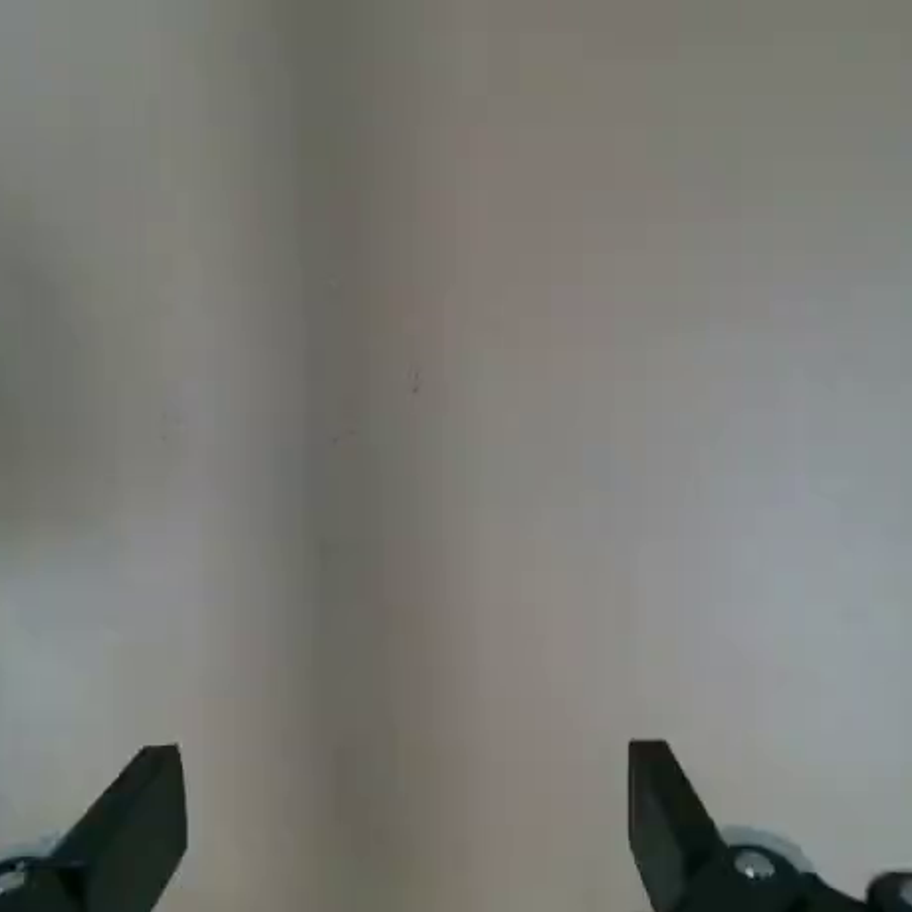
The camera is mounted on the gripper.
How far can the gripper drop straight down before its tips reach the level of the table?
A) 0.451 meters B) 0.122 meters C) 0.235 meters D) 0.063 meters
A
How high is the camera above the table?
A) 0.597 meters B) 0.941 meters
A
